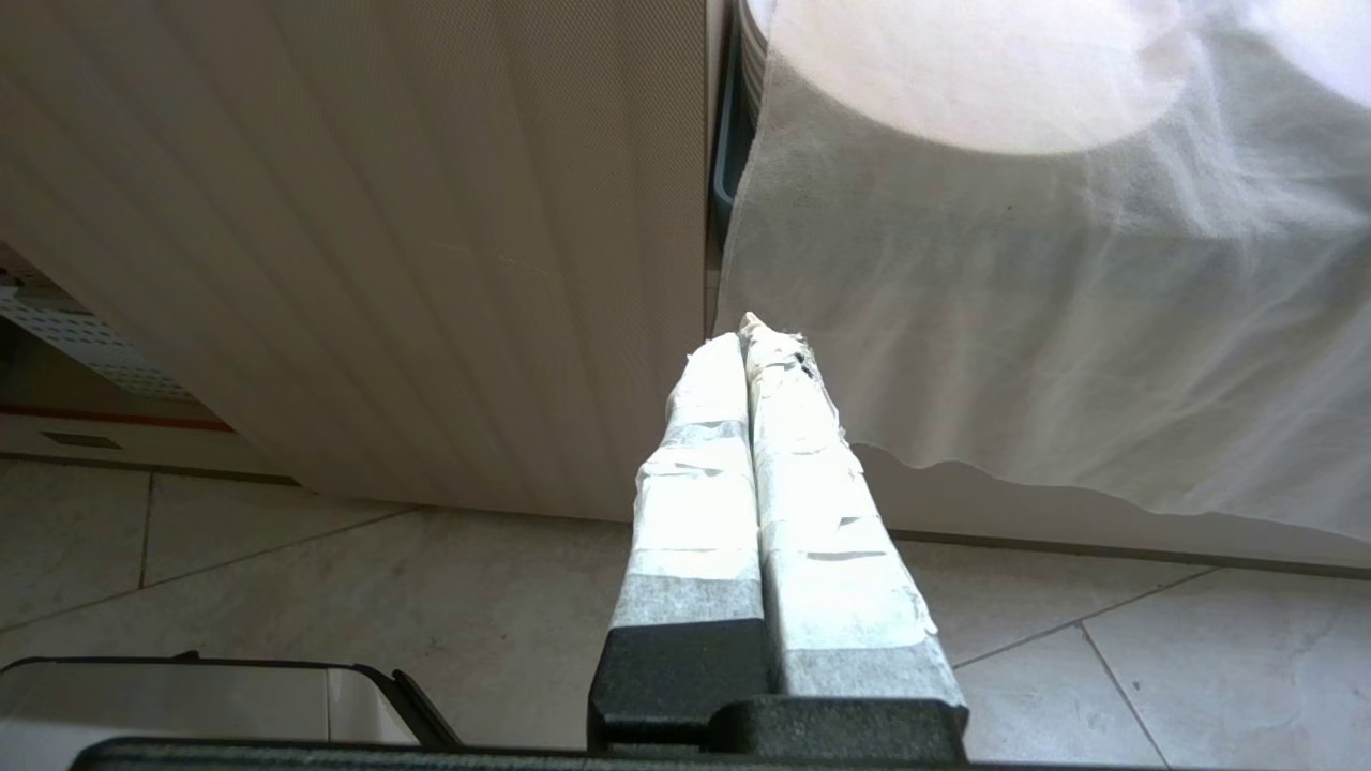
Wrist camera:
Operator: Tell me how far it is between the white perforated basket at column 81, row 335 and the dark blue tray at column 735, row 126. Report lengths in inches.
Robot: 25.4
